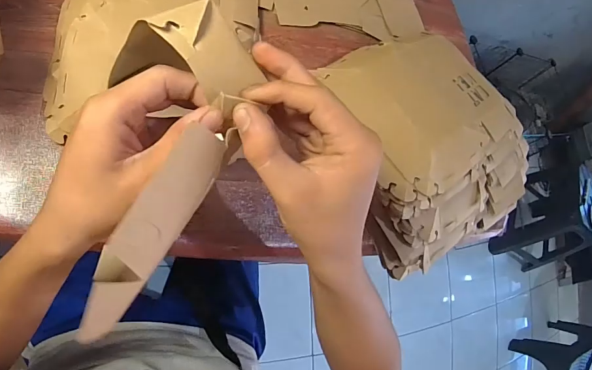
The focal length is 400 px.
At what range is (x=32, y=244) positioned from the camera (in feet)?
0.655

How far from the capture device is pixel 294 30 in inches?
19.46

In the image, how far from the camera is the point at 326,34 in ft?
1.679

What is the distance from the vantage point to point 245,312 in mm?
564

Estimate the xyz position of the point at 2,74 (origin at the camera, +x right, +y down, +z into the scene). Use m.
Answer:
(-0.306, -0.109, 0.329)

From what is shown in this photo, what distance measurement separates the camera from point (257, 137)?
215mm

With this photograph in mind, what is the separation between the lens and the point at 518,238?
1575 mm

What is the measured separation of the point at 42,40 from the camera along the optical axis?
1.159 feet

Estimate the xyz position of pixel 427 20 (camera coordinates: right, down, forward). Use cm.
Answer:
(23.3, -26.0, 60.9)

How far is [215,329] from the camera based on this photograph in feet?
1.596

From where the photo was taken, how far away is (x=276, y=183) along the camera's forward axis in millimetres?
220
